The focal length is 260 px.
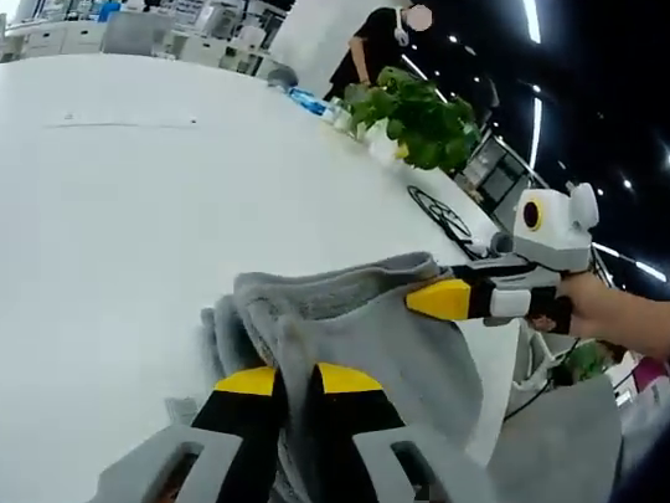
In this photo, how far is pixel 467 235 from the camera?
700mm

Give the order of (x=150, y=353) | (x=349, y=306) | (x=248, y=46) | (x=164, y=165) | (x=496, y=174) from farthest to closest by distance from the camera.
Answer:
(x=496, y=174)
(x=248, y=46)
(x=164, y=165)
(x=349, y=306)
(x=150, y=353)

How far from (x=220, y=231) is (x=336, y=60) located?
331.0 centimetres

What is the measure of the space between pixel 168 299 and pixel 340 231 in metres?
0.217

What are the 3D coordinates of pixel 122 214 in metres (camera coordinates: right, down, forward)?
(-0.170, -0.030, 0.159)

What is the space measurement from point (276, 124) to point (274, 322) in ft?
1.598

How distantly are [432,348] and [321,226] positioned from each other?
0.603 feet

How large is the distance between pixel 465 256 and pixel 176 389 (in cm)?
60.0

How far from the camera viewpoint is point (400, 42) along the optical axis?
1258 mm

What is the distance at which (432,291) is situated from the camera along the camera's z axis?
18.1 cm

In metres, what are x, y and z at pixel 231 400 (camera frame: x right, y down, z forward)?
(-0.034, 0.051, 0.074)

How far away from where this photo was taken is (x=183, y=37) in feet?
4.872

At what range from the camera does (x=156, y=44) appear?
125.2cm

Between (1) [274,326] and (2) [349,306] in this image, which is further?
(2) [349,306]

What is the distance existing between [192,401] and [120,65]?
767 mm

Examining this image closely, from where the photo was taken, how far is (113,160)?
0.611 feet

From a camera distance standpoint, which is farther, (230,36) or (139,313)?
(230,36)

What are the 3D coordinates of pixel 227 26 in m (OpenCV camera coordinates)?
(-1.215, -2.745, 2.123)

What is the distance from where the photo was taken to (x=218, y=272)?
0.599 ft

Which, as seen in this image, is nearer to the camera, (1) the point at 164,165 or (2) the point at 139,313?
(2) the point at 139,313

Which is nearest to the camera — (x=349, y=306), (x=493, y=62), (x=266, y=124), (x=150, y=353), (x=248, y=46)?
(x=150, y=353)

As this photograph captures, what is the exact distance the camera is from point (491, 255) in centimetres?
61.6

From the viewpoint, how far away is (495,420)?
23.0 cm
